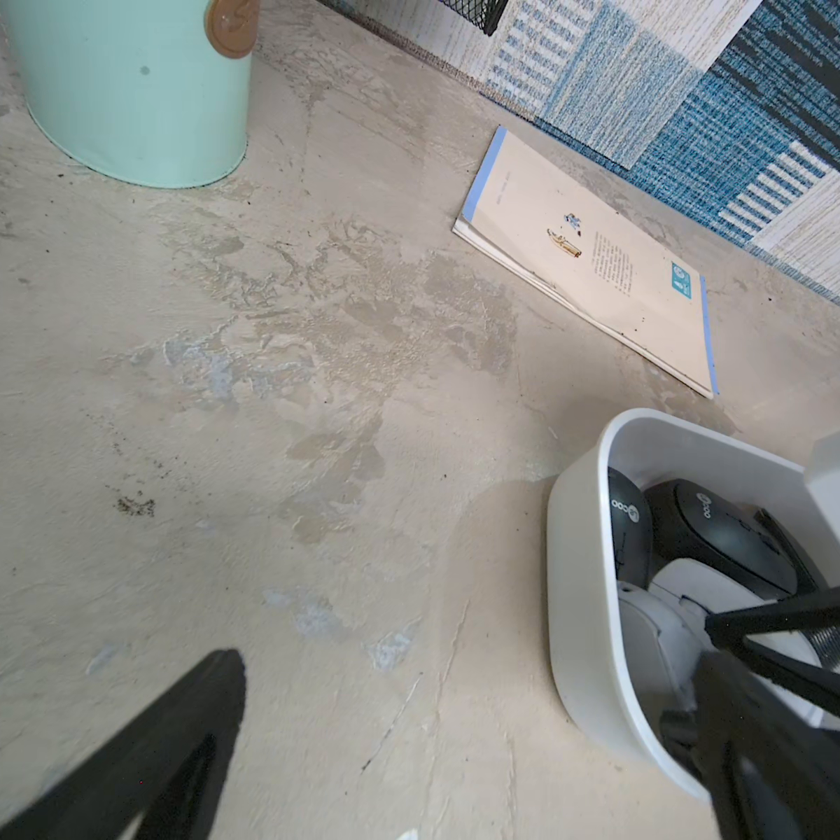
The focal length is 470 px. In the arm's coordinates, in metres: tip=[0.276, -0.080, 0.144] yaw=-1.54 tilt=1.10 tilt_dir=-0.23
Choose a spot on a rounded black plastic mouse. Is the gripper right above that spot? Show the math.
Rounded black plastic mouse: at (628, 512)
Spot straight below the gripper: (331, 700)
Error right in the image ≈ 0.143 m
Error up in the image ≈ 0.088 m
Image right, in the arm's axes = (cos(yaw), sin(yaw)) = (cos(-1.54), sin(-1.54)) = (0.031, -1.000)
Image up, in the arm's axes = (-sin(yaw), cos(yaw)) = (1.000, 0.031)
Move = error right × image right + error up × image up = 0.143 × (0.031, -1.000) + 0.088 × (1.000, 0.031) = (0.092, -0.140) m
New position = tip + move = (0.276, -0.080) + (0.092, -0.140) = (0.368, -0.220) m
Length of the move = √(0.092² + (-0.140)²) = 0.168 m
Lined up (within 0.02 m)? 0.168 ≥ 0.02, so no
